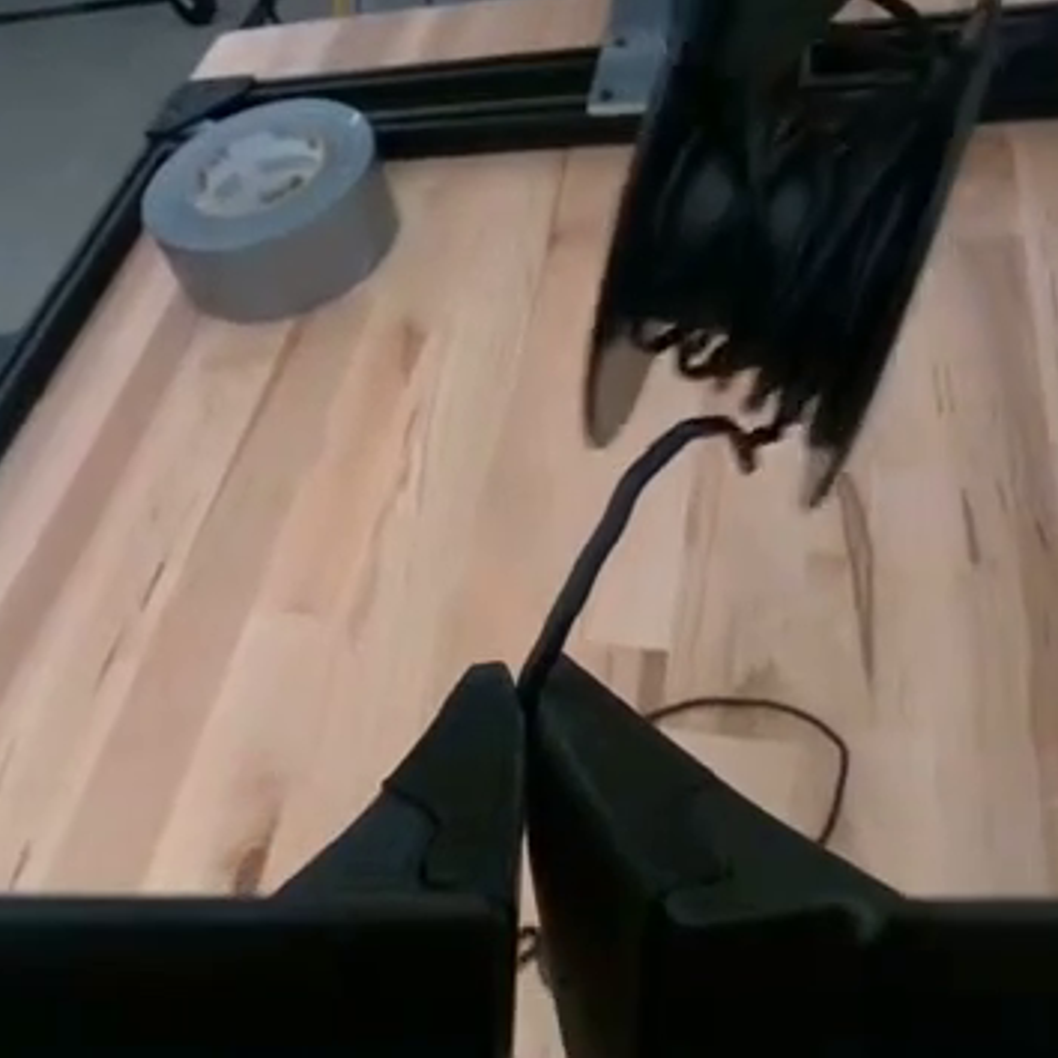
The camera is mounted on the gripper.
Straight-line distance, the grey tape roll at (270, 219) to the black reel at (790, 183): 403 mm.
The depth at the black reel at (790, 183) is 140 mm.
The breadth of the grey tape roll at (270, 219) is about 122 mm.
The grey tape roll at (270, 219) lies at roughly 501 mm from the camera.
